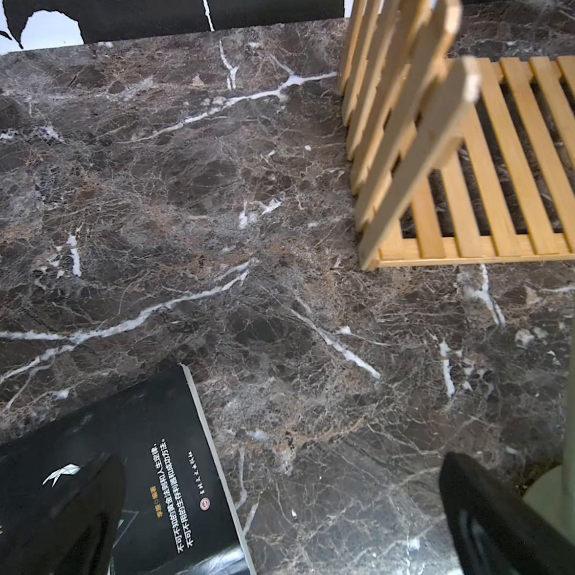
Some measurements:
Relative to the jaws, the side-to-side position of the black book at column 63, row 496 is 5.0 centimeters to the left.
